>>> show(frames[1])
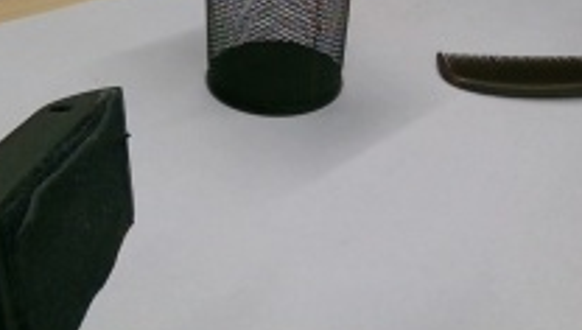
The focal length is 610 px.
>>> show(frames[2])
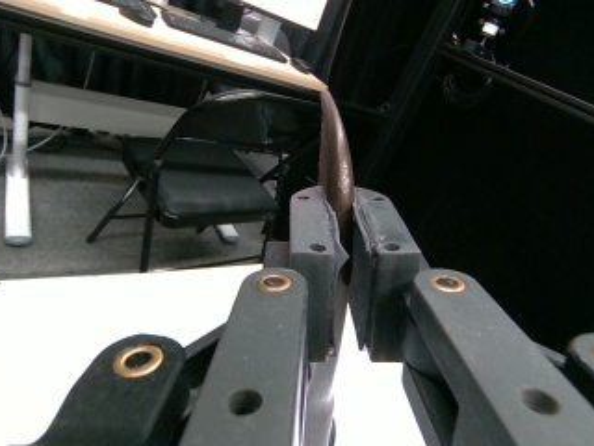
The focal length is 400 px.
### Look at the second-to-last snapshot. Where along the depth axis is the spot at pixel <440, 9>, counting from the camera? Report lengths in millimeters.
The camera is 480 mm from the spot at pixel <440, 9>.

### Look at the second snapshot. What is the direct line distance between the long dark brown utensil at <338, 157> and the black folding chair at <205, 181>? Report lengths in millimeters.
Straight line: 1110 mm.

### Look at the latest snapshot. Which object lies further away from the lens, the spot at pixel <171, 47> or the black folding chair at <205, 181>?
The black folding chair at <205, 181> is more distant.

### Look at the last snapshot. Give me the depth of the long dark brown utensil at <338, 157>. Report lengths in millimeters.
The long dark brown utensil at <338, 157> sits about 109 mm away.

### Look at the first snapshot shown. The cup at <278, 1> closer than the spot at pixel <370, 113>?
Yes.

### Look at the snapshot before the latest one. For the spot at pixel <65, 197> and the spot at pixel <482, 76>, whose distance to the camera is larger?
The spot at pixel <482, 76> lies farther out.

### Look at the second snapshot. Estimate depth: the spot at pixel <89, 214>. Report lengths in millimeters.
Around 1541 mm.

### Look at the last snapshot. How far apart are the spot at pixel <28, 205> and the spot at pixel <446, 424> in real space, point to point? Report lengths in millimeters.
It's about 1646 mm.

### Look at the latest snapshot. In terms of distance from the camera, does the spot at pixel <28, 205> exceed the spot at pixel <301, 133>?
Yes.

